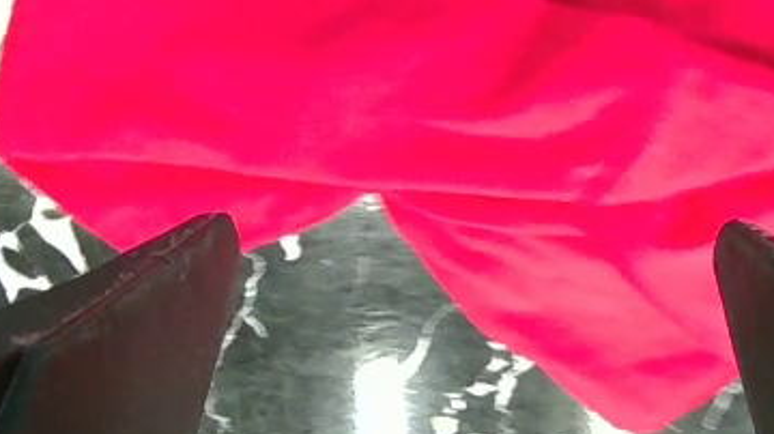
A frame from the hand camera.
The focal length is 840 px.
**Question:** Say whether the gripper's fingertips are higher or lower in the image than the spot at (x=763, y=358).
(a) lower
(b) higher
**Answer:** b

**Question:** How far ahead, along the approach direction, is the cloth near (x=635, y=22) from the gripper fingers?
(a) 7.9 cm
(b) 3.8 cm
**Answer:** a

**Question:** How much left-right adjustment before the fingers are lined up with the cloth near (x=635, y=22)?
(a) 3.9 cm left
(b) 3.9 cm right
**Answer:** b

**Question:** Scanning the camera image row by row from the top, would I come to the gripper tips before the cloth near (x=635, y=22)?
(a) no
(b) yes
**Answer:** a

